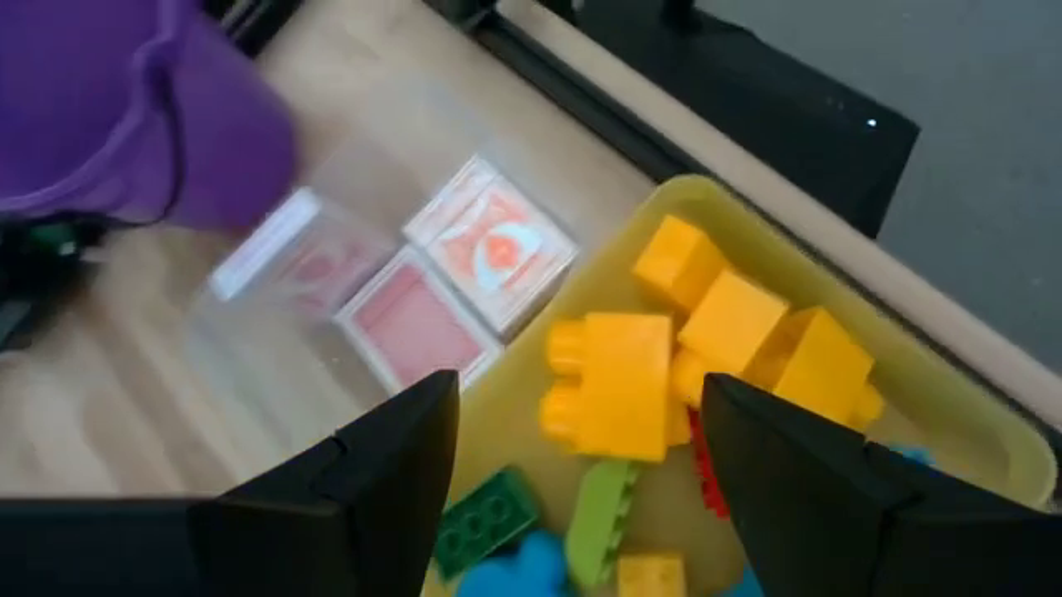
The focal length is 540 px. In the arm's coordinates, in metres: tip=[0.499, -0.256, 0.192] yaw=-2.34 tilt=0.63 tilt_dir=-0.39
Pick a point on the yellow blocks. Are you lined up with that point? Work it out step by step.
Yellow blocks: at (631, 380)
Spot straight below the gripper: (635, 407)
Error right in the image ~ -0.001 m
Error up in the image ~ 0.011 m
Image right, in the arm's axes = (cos(yaw), sin(yaw)) = (cos(-2.34), sin(-2.34)) = (-0.696, -0.718)
Image up, in the arm's axes = (-sin(yaw), cos(yaw)) = (0.718, -0.696)
Move = error right * image right + error up * image up = -0.001 * (-0.696, -0.718) + 0.011 * (0.718, -0.696) = (0.009, -0.007) m
New position = tip + move = (0.499, -0.256) + (0.009, -0.007) = (0.508, -0.263) m
Length of the move = sqrt(0.009**2 + (-0.007)**2) = 0.011 m
Lined up (within 0.02 m)? 0.011 < 0.02, so yes
